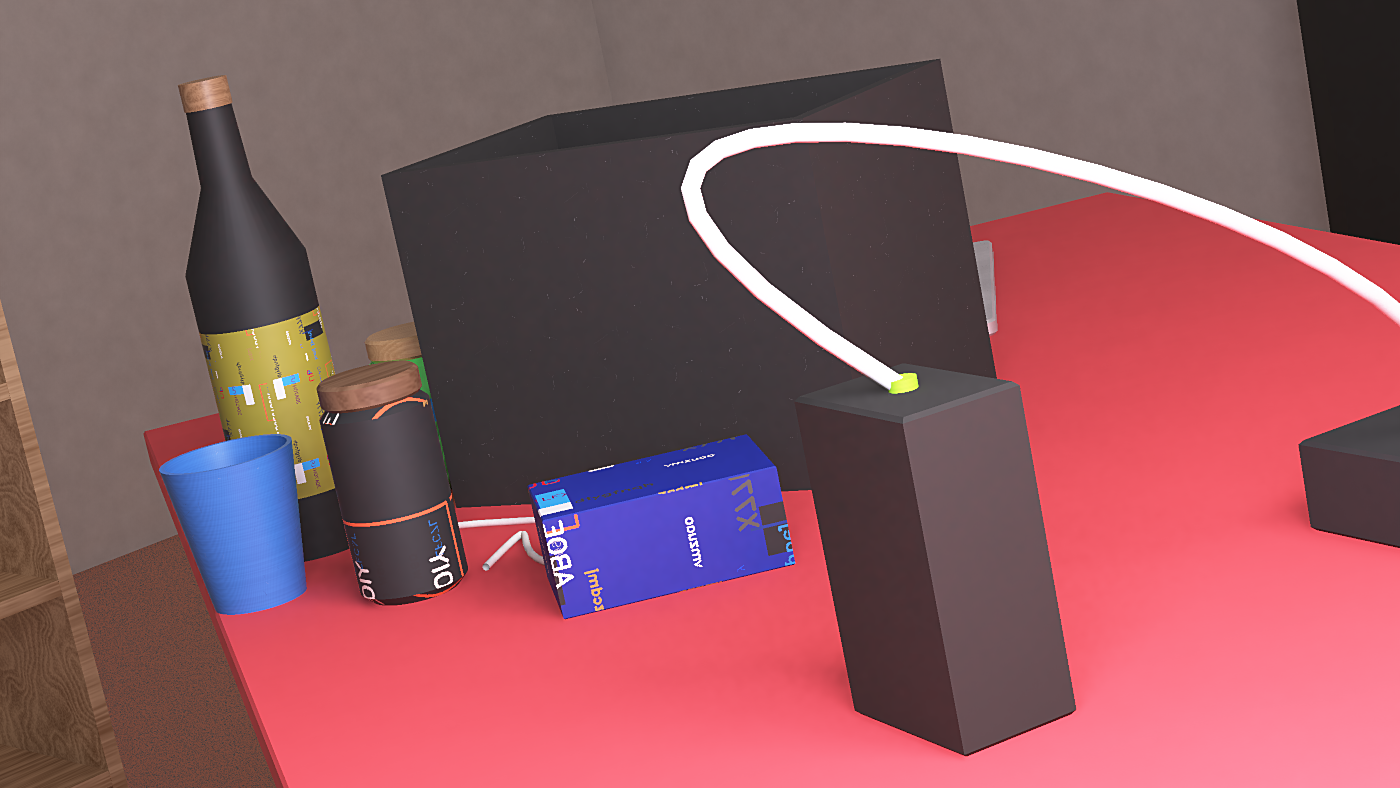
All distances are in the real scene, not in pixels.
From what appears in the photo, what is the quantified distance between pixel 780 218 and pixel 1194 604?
15.58 inches

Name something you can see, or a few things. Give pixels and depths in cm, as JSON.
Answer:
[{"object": "jar", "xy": [391, 483], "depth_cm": 141.1}, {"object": "box", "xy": [661, 525], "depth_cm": 134.0}]

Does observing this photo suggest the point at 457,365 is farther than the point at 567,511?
Yes

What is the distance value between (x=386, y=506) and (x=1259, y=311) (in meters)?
0.648

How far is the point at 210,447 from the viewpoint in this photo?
152.1 centimetres

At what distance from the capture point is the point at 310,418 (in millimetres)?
1560

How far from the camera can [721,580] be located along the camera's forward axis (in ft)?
4.433

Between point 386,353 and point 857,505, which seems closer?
point 857,505

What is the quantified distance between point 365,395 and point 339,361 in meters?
4.323

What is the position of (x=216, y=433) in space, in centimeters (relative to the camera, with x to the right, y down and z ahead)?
(-38.9, 3.2, 203.3)

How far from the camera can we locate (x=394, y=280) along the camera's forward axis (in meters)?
5.781

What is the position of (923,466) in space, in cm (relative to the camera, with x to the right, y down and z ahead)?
(9.0, 2.9, 101.4)

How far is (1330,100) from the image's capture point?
4387 mm

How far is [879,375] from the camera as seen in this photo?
1.052 m

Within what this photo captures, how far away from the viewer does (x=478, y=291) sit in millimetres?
1574

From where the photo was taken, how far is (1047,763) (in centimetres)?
101.7

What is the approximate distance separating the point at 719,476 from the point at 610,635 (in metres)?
0.109

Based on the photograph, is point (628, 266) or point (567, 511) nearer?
point (567, 511)
